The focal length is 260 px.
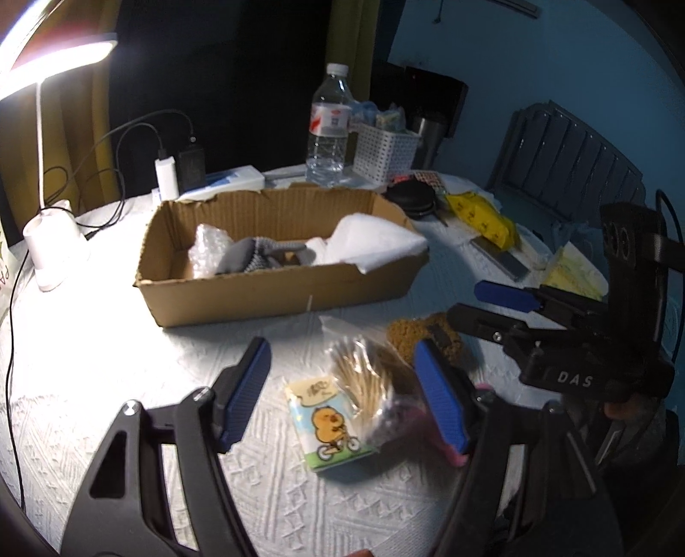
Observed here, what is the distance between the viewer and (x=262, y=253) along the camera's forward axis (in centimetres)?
23.3

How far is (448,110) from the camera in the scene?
139.2 centimetres

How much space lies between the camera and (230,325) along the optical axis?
21.8 cm

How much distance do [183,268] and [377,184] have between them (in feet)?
1.27

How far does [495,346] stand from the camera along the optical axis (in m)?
0.25

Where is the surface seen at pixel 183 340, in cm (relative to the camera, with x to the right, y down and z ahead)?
(-13.8, 5.6, 19.6)

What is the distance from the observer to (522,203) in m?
1.62

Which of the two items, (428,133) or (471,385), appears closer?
(471,385)

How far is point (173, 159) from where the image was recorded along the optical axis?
292 millimetres

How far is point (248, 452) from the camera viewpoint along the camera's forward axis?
0.14 m

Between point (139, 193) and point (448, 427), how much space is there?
901 millimetres

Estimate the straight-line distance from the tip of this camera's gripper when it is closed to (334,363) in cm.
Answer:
3.9

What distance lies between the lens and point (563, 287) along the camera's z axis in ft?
1.00

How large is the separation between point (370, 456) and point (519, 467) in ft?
0.48

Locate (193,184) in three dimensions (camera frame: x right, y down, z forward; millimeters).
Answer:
(-221, -138, 333)

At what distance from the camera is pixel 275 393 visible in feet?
0.60

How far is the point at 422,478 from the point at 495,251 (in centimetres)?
36.0

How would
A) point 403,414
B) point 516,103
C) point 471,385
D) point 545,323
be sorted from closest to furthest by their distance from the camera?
point 471,385 < point 403,414 < point 545,323 < point 516,103

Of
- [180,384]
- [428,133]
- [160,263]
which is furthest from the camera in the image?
[428,133]

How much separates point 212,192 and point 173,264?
153mm

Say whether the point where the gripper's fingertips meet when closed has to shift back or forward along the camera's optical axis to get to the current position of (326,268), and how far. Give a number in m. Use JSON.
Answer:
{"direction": "forward", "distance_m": 0.066}

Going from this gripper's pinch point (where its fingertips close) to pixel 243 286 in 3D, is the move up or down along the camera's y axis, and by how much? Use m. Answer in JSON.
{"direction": "up", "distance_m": 0.027}

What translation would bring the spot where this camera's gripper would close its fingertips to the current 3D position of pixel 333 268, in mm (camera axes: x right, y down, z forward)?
(-5, -41, 69)

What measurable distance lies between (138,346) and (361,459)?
0.21m

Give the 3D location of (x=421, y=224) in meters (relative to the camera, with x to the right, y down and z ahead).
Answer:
(0.133, -0.084, 0.408)

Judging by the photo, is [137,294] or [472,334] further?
[137,294]

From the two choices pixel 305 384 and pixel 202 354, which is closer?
pixel 305 384
